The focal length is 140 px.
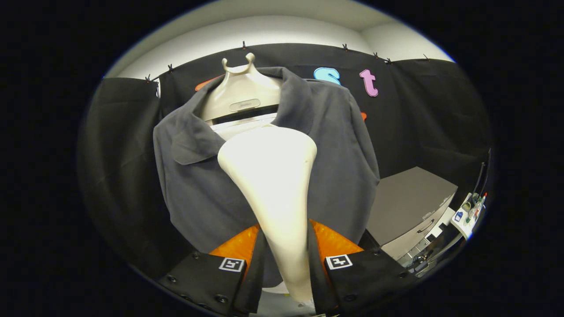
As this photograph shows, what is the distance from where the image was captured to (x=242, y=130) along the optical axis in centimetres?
21.7

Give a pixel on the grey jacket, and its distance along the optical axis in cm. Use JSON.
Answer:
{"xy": [198, 194], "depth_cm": 22.9}

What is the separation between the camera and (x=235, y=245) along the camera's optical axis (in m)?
0.090

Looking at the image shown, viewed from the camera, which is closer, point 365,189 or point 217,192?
point 217,192

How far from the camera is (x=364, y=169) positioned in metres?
0.267

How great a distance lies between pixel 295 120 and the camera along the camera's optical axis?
8.31 inches

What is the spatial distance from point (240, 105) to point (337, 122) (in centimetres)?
17.4

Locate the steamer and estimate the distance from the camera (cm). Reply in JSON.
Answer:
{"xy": [270, 176], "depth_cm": 11.8}

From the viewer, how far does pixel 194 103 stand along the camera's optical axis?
0.186 meters

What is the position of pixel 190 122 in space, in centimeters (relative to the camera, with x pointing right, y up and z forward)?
(-15.4, 7.8, 18.8)

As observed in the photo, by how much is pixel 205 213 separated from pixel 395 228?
0.492m

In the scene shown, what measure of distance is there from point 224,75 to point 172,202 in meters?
0.314

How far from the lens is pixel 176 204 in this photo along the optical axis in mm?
222

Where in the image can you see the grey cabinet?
(408,202)

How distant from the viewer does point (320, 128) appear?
0.237 metres

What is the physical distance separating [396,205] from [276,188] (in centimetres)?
49.8

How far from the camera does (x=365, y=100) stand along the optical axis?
92.5cm

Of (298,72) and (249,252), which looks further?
(298,72)

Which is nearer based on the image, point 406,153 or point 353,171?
point 353,171

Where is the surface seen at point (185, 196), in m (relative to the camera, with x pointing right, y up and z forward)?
(-0.195, -0.070, 0.225)
